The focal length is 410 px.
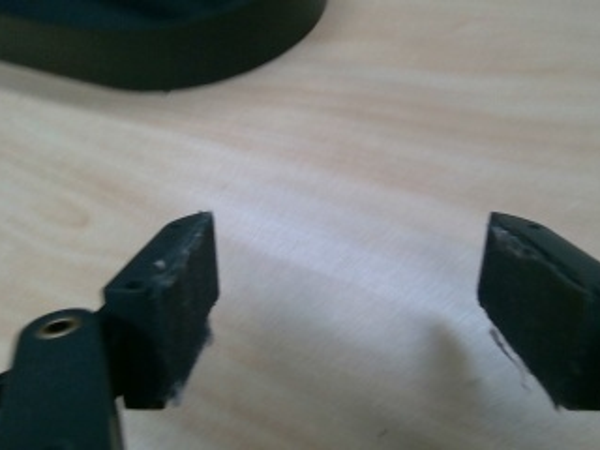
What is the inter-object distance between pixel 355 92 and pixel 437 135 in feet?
0.131

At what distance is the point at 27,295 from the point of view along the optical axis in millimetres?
132

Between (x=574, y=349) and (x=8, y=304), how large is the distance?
0.152 meters

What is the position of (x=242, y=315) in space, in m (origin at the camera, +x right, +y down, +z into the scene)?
(-0.017, 0.027, 0.122)

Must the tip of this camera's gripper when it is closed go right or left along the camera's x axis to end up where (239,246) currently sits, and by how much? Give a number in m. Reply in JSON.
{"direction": "left", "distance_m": 0.033}

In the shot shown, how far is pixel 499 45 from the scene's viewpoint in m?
0.179

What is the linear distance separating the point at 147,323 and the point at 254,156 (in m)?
0.098

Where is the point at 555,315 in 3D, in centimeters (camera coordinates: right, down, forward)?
(4.5, 1.6, 6.9)

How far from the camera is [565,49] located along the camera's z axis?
0.174 m

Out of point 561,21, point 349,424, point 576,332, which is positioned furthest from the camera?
point 561,21

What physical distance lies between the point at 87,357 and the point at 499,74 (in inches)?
7.09

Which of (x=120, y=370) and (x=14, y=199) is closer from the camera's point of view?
(x=120, y=370)

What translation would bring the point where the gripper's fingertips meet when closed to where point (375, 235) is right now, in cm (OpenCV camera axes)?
(1.2, -0.3, 2.1)

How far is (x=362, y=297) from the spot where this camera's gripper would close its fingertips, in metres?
0.019

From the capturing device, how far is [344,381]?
0.109 metres

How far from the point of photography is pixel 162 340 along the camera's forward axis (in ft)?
0.223

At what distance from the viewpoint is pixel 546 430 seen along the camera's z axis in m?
0.098

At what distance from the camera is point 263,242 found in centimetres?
13.5

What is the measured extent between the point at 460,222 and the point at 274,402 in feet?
0.263

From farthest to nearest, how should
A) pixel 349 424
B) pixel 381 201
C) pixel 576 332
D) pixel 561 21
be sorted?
pixel 561 21 → pixel 381 201 → pixel 349 424 → pixel 576 332

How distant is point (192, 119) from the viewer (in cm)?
16.9

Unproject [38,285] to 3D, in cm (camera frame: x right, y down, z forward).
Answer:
(-8.4, 2.0, 13.3)

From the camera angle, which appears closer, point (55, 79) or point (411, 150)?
point (411, 150)

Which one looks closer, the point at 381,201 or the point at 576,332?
the point at 576,332

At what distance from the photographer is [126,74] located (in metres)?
0.172

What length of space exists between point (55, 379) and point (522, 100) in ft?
0.577

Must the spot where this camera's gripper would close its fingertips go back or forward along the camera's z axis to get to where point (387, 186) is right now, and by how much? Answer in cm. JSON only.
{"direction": "forward", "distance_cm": 3.1}
